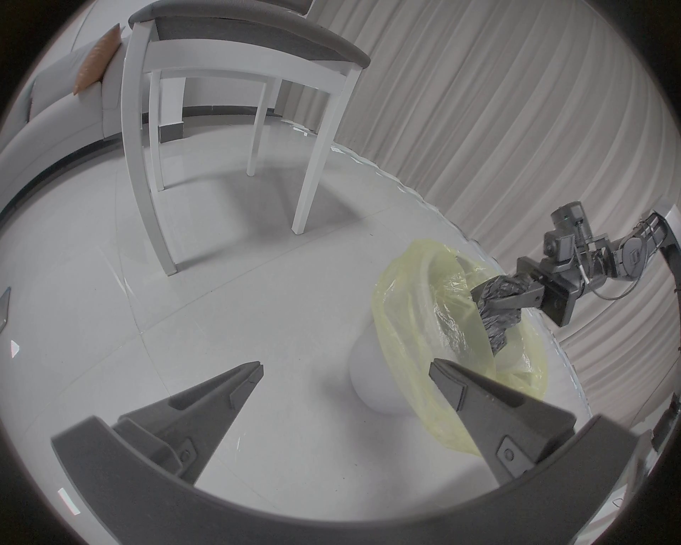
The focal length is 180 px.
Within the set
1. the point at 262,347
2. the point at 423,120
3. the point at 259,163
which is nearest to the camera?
the point at 262,347

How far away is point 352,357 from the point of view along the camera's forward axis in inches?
13.38

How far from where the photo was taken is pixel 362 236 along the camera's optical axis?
621mm

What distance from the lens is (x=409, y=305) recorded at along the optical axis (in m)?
0.15

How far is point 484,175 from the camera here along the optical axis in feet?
2.88

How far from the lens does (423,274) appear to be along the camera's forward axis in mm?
173

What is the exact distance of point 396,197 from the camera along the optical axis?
1.03 meters

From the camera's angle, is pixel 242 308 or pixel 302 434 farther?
pixel 242 308

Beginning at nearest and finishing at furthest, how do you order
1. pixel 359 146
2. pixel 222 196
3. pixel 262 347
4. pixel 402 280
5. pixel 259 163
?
pixel 402 280 → pixel 262 347 → pixel 222 196 → pixel 259 163 → pixel 359 146

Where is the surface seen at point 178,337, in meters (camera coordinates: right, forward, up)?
(-0.279, 0.240, -0.108)

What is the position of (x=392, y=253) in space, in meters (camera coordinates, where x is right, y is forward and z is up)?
(0.176, 0.625, 0.074)

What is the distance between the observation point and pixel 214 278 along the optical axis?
33.3cm

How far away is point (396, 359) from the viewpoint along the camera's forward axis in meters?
0.15

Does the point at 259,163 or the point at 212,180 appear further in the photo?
the point at 259,163

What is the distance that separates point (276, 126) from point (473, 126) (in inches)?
59.91

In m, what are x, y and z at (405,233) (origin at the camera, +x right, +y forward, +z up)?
(0.281, 0.769, 0.181)

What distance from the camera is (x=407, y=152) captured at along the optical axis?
3.708ft

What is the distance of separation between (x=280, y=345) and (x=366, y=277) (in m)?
0.29

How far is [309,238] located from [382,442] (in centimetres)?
50.6

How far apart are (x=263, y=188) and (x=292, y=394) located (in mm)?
632

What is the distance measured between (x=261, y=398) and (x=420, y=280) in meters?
0.29

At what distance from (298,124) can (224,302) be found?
75.00 inches

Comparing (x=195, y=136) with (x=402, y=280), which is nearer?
(x=402, y=280)
